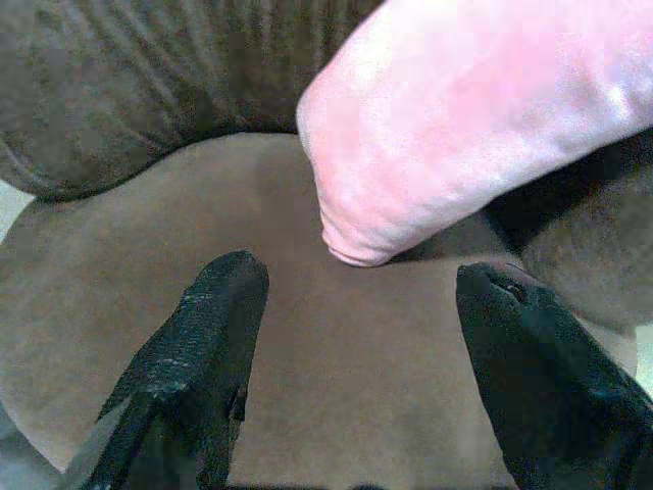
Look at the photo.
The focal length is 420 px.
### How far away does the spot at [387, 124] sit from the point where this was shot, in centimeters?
33.0 cm

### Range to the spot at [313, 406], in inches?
14.1 in

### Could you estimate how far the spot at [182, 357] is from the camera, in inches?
2.4 in

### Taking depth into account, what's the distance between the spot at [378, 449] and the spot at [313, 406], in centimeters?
6.4 cm

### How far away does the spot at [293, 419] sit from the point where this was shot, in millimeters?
354 mm

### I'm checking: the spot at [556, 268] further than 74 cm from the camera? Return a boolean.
False

